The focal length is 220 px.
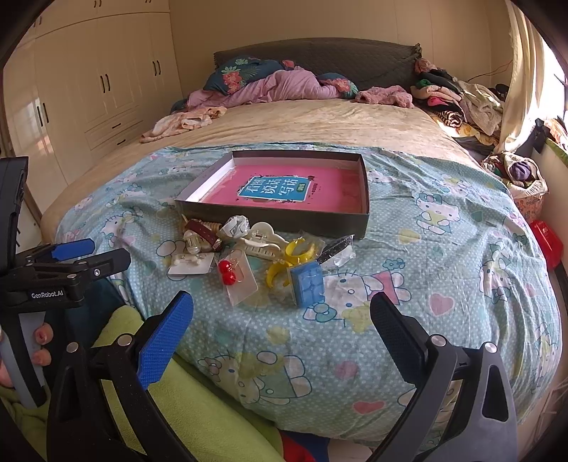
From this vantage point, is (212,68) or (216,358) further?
(212,68)

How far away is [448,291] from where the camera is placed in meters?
0.199

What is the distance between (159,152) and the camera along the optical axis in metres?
0.670

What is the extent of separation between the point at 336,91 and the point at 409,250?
1534mm

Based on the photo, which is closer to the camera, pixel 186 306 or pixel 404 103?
pixel 186 306

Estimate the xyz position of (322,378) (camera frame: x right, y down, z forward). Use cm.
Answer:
(4.0, 14.1, 17.6)

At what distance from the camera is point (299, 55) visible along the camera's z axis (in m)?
1.575

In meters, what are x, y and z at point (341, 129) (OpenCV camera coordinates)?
(0.216, -0.376, 0.707)

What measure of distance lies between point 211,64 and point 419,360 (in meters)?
3.028

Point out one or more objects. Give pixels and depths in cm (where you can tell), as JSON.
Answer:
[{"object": "white earring card", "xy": [192, 265], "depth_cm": 27.3}, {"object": "small blue box", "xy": [308, 284], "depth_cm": 21.4}, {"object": "clear bag", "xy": [229, 272]}]

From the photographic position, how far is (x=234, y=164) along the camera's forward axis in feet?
1.642

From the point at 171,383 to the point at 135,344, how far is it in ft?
0.616

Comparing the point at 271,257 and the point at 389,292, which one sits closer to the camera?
the point at 389,292

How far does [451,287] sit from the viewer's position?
0.657 feet

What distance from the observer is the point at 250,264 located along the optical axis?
0.910ft

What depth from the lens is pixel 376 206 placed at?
333 mm

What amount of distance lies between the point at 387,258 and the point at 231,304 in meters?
0.201

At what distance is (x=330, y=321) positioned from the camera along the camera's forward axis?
20.6 cm
